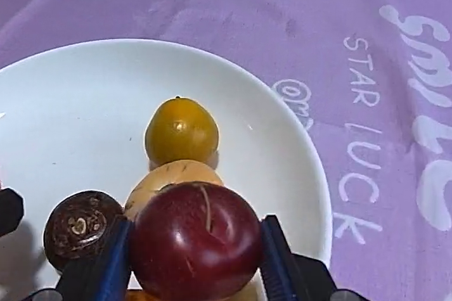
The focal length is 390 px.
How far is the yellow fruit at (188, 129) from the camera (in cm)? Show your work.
Actual span ≈ 3.6 cm
Edges: (146, 132), (217, 128)
Span in pixels = sqrt((217 - 146)^2 + (132 - 128)^2) = 71 px
Depth = focal length * actual span / span in pixels = 390 * 3.6 / 71 = 19.8 cm
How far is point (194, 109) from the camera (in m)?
0.19
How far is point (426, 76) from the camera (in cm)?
26.8
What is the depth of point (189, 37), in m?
0.33
